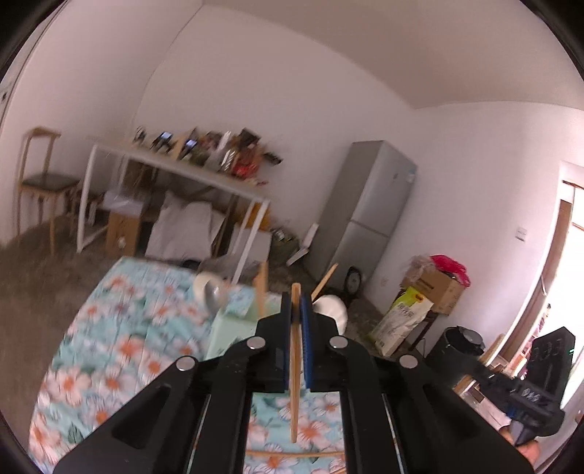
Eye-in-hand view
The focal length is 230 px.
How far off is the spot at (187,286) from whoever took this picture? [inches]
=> About 17.7 inches.
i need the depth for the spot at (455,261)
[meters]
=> About 1.444 meters.
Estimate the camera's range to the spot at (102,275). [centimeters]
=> About 92.3 centimeters.
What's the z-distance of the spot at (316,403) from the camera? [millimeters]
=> About 311 millimeters.
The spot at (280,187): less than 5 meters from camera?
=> Yes.
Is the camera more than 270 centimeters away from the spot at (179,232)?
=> No.
